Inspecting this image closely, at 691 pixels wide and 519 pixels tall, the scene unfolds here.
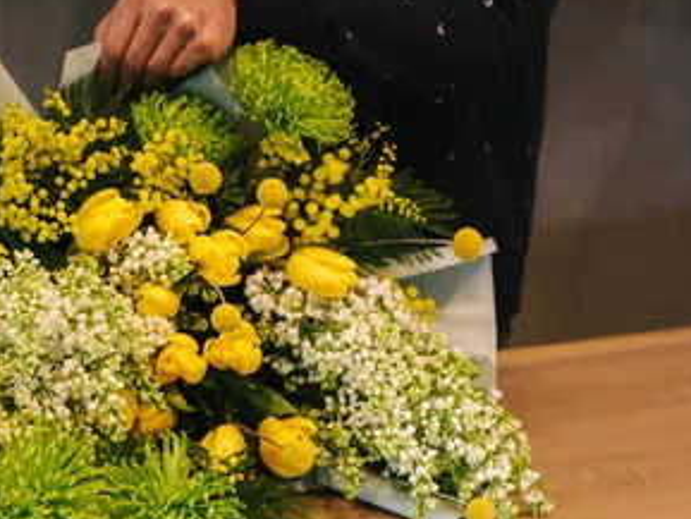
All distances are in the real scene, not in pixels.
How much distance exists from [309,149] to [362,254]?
0.09 meters

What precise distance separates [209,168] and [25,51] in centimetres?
121

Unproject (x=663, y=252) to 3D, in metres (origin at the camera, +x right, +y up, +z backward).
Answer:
(0.65, 0.01, -2.88)

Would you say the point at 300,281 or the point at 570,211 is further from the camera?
the point at 570,211

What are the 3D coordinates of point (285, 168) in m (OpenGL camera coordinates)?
(-0.05, 0.07, -1.06)

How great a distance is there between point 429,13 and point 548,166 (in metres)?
1.42

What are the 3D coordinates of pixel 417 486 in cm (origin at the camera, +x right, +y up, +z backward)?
(5, -17, -102)

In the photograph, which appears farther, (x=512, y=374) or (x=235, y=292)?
(x=512, y=374)

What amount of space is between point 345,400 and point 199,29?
311mm

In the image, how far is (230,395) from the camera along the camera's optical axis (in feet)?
3.42

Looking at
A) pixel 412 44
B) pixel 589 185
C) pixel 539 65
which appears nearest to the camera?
pixel 412 44

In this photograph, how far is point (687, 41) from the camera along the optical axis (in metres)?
2.67

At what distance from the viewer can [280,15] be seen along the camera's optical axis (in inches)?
45.8

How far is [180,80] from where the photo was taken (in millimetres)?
1085

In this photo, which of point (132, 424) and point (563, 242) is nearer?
point (132, 424)

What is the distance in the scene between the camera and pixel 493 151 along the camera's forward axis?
1.61 m

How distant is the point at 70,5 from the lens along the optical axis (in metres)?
2.10

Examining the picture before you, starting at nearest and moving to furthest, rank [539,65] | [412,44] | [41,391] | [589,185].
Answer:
[41,391]
[412,44]
[539,65]
[589,185]

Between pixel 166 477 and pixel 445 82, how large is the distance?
1.84 feet

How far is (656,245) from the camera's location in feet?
9.38

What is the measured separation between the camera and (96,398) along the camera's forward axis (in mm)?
915

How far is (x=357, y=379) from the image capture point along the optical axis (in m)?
1.03

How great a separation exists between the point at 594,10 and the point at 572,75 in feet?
0.40
